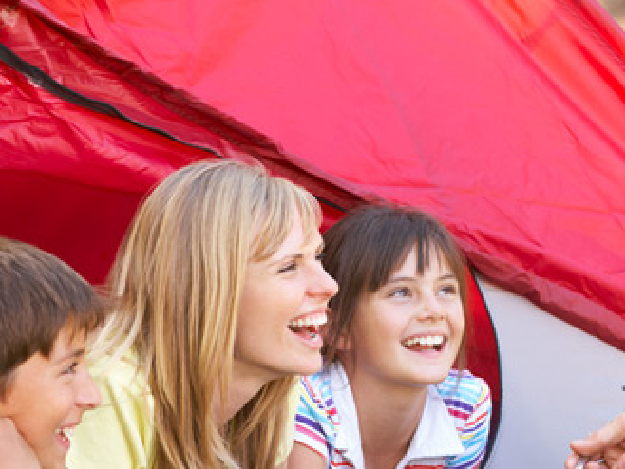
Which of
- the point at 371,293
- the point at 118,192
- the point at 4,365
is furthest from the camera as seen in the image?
the point at 118,192

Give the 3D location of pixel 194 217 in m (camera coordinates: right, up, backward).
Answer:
(-0.22, 0.03, -3.26)

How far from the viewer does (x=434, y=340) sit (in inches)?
137

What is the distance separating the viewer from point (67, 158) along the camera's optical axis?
3.54 meters

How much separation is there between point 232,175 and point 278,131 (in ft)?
0.86

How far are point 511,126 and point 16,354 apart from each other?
1332mm

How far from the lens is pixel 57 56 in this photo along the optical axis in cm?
339

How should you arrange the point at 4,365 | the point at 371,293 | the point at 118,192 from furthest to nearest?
the point at 118,192, the point at 371,293, the point at 4,365

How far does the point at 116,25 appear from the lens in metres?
3.45

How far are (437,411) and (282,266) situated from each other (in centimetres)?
56

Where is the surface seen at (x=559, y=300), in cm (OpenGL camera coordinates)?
(53, -14, -363)

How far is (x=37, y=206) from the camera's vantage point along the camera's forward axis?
168 inches

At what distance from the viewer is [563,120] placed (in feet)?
12.2

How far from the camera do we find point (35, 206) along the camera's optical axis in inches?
168

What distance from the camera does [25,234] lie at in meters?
4.28

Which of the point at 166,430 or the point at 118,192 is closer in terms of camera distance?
the point at 166,430

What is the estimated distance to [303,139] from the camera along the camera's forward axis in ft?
11.7

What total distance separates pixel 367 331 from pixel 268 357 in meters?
0.32

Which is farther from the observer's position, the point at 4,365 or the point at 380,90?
the point at 380,90

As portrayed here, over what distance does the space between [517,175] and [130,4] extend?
887 mm

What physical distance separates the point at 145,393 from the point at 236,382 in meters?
0.23

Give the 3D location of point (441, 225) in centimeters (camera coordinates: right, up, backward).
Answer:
(27, 2, -355)

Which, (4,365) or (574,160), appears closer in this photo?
(4,365)
